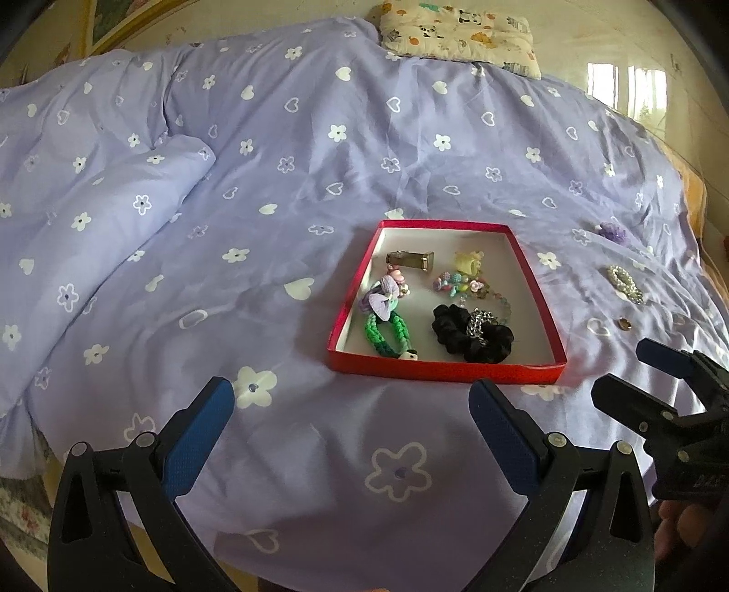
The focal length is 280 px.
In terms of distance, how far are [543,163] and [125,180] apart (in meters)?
0.95

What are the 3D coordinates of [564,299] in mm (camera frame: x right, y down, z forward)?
(274, -1, 286)

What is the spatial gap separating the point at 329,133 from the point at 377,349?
51.8 cm

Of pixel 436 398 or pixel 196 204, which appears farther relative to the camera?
pixel 196 204

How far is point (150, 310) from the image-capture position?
1.016 ft

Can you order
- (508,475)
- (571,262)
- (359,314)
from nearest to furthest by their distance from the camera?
(508,475), (359,314), (571,262)

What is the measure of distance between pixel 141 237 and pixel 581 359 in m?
0.71

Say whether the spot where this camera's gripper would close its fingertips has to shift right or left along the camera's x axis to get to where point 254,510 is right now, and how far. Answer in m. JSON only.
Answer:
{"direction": "left", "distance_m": 0.068}

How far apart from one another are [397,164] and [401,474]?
58.7cm

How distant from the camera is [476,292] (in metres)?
0.31

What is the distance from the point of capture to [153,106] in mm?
517

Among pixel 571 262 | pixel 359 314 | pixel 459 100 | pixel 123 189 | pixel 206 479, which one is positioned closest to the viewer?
pixel 206 479

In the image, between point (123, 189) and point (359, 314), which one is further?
point (123, 189)

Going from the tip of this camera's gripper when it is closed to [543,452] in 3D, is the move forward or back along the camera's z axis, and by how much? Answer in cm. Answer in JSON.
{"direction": "back", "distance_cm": 7.2}

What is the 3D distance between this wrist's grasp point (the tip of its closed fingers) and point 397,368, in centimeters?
10.0

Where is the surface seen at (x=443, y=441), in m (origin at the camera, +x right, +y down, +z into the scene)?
(0.059, 0.092, 0.159)

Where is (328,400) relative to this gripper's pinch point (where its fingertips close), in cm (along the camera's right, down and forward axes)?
(-1.7, 4.3, 7.5)

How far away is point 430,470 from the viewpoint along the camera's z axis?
0.490 feet

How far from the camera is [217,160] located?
0.62 meters

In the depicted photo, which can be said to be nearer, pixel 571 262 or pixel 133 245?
pixel 571 262

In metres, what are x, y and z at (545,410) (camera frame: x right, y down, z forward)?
(0.141, 0.081, 0.158)

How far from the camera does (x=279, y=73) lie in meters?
0.49

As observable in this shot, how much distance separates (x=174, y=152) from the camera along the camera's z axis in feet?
1.70

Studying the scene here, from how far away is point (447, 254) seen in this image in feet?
1.27

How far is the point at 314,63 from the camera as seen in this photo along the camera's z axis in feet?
1.56

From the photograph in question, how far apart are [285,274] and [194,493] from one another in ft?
0.91

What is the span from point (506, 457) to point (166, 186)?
0.68 meters
